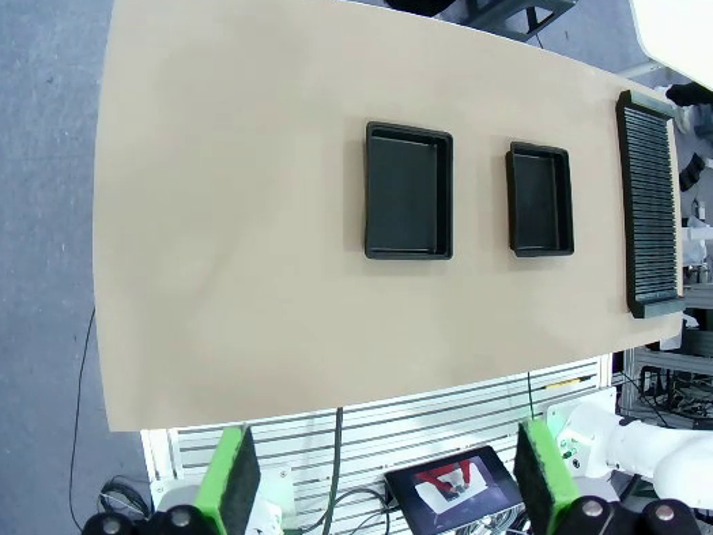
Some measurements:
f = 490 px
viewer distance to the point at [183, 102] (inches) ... 23
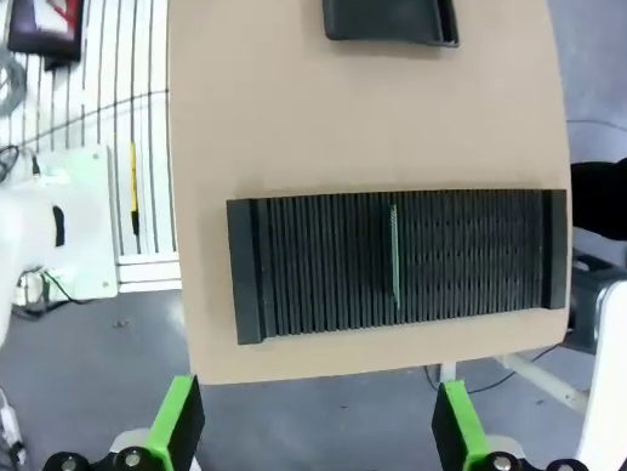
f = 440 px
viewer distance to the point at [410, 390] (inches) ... 62
